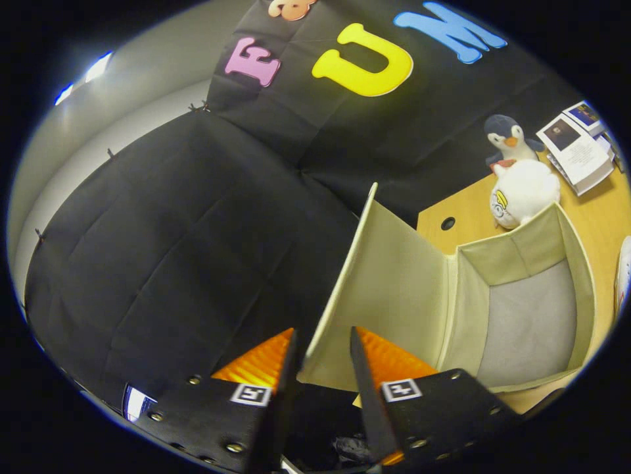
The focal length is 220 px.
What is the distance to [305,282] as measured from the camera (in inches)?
30.74

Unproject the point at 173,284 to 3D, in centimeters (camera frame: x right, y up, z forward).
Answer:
(-43.7, -15.9, 54.3)

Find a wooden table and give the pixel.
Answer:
(598, 204)

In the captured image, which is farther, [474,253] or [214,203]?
[214,203]

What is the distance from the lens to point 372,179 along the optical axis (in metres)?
0.850

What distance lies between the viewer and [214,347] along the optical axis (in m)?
0.524

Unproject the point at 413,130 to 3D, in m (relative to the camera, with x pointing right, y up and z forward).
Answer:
(0.331, 0.424, 0.604)

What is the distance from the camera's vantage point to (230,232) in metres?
0.702

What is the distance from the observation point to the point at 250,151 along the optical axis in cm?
85.1

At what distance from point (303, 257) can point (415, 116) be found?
712 mm

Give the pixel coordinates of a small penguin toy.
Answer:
(509, 139)

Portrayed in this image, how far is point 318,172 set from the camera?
951 mm

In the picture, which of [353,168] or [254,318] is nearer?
[254,318]

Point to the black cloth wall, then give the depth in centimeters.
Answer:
(190,251), 61.0 centimeters

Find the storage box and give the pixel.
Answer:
(513,309)

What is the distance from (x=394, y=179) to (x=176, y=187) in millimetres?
835

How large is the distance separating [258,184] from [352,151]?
40.2cm

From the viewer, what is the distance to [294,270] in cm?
77.9

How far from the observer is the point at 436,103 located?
478mm

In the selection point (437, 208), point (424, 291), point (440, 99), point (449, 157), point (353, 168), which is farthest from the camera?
point (353, 168)

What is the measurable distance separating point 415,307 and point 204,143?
3.243ft

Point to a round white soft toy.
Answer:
(523,191)
